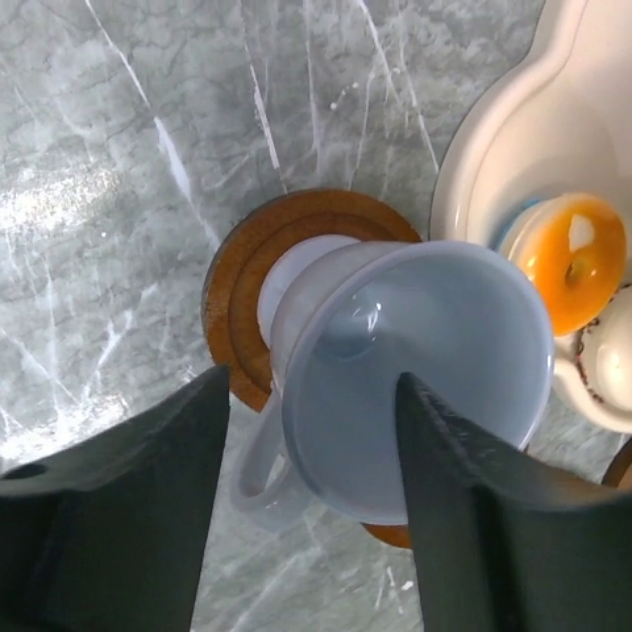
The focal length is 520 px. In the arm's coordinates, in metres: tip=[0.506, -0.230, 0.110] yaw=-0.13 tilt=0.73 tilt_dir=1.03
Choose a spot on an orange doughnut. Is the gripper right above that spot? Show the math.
Orange doughnut: at (566, 242)
Spot straight below the gripper: (258, 320)
Error right in the image ≈ 0.131 m
Error up in the image ≈ 0.033 m
Image right, in the arm's axes = (cos(yaw), sin(yaw)) = (cos(-0.13), sin(-0.13)) = (0.992, -0.130)
Image up, in the arm's axes = (-sin(yaw), cos(yaw)) = (0.130, 0.992)
Move = error right × image right + error up × image up = 0.131 × (0.992, -0.130) + 0.033 × (0.130, 0.992) = (0.134, 0.016) m
Goal = tip + move = (0.506, -0.230) + (0.134, 0.016) = (0.640, -0.214) m
Distance to move = √(0.134² + 0.016²) = 0.135 m
Lined up (within 0.02 m)? 0.135 ≥ 0.02, so no
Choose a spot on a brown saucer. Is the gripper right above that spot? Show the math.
Brown saucer: at (295, 217)
Spot straight below the gripper: (258, 320)
Error right in the image ≈ 0.016 m
Error up in the image ≈ 0.043 m
Image right, in the arm's axes = (cos(yaw), sin(yaw)) = (cos(-0.13), sin(-0.13)) = (0.992, -0.130)
Image up, in the arm's axes = (-sin(yaw), cos(yaw)) = (0.130, 0.992)
Move = error right × image right + error up × image up = 0.016 × (0.992, -0.130) + 0.043 × (0.130, 0.992) = (0.021, 0.041) m
Goal = tip + move = (0.506, -0.230) + (0.021, 0.041) = (0.527, -0.189) m
Distance to move = √(0.021² + 0.041²) = 0.046 m
Lined up (within 0.02 m)? 0.046 ≥ 0.02, so no
